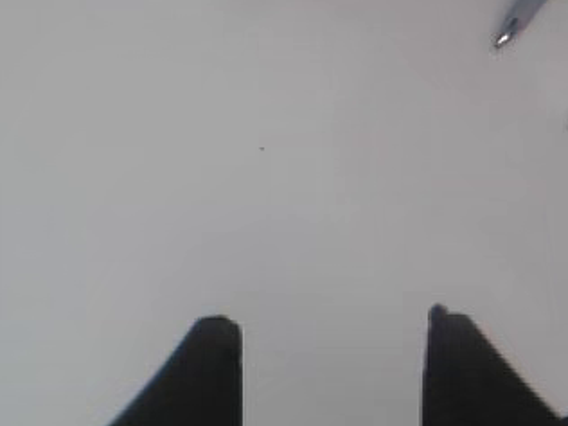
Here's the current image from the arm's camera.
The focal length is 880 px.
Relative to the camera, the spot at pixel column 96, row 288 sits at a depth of 0.374 m.
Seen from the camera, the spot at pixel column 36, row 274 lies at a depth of 0.375 m.
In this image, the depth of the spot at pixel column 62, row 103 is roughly 0.400 m.
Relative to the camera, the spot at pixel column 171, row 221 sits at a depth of 0.384 m.
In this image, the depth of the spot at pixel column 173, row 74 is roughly 0.407 m.
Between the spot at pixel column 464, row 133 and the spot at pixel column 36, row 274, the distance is 0.197 m.
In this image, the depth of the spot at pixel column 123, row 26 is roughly 0.414 m.
